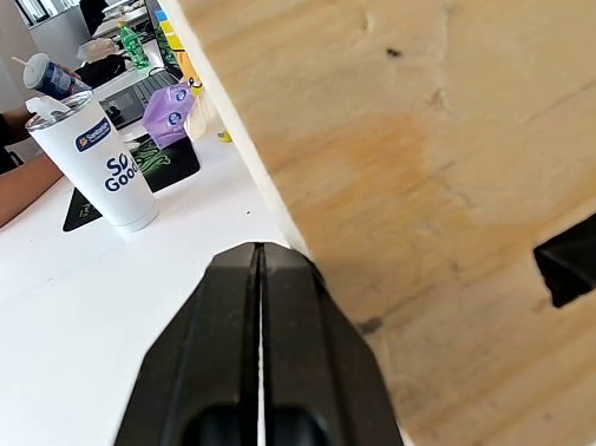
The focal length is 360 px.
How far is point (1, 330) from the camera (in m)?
0.42
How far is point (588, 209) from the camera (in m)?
0.09
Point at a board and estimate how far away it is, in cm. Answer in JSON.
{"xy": [414, 78], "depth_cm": 8.4}
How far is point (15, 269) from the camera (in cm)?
52.1
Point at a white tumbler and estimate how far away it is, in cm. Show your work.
Position in the image: (78, 137)
Endpoints: (59, 111), (141, 228)
Apparent span = √((141 - 59)² + (228 - 111)²) = 143 px
Physical span ≈ 17.1 cm
Depth = focal length × physical span / apparent span = 360 × 17.1 / 143 = 43.0 cm
